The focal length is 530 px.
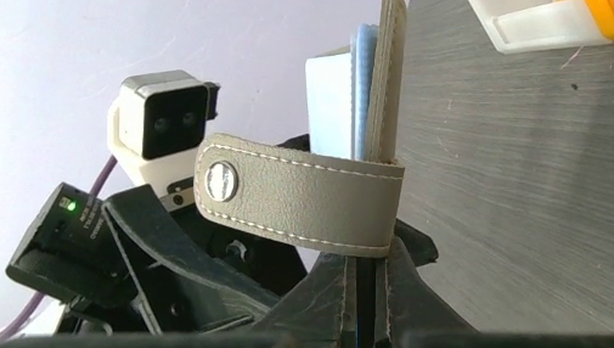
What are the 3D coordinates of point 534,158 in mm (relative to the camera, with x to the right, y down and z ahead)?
(160, -11, 351)

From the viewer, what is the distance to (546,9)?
0.298 metres

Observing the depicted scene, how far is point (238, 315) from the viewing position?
24.0 cm

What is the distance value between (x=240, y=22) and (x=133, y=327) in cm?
52.3

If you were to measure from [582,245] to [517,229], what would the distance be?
0.232ft

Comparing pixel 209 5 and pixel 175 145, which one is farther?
pixel 209 5

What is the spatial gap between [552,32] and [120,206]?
261 mm

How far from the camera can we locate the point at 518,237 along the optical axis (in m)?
0.349

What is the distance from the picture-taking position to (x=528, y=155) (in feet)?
1.184

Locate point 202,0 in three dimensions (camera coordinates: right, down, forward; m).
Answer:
(-0.144, -0.244, 0.770)

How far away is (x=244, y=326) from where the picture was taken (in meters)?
0.237

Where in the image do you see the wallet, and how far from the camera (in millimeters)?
(388, 72), 119 millimeters

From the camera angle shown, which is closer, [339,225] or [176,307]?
[339,225]

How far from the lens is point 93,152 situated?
0.788m

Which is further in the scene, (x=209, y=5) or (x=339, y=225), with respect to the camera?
(x=209, y=5)

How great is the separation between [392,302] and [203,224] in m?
0.233

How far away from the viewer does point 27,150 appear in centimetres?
77.8

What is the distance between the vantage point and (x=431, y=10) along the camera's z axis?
0.640 metres
